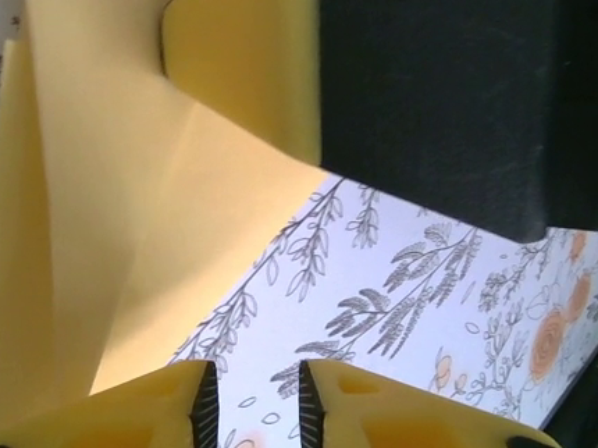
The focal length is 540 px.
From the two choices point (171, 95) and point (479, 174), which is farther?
point (171, 95)

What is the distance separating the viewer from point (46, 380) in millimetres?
100

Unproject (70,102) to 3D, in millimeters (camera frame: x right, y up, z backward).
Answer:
(-40, 21, -90)

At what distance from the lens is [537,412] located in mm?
311

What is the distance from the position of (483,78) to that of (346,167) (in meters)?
0.022

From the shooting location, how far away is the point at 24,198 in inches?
3.49

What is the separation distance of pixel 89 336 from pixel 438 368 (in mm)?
148

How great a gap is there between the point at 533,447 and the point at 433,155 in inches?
1.46

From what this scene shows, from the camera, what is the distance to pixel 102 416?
0.233 feet

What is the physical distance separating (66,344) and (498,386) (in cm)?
21.5

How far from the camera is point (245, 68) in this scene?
82 mm

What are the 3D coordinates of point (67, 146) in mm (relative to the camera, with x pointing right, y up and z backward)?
(-41, 14, -92)

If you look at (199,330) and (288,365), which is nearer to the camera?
(199,330)

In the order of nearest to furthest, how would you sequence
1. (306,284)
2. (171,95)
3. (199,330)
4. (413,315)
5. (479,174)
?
(479,174), (171,95), (199,330), (306,284), (413,315)

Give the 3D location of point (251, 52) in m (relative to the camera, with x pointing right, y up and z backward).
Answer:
(-0.007, 0.026, -0.080)

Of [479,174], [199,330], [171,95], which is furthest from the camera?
[199,330]

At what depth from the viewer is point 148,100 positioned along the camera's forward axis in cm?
10.1

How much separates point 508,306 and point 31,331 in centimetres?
20.8

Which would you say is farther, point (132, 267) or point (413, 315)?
point (413, 315)

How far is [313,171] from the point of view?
13.9 cm

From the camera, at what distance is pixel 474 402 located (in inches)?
9.68

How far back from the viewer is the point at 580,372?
355 mm
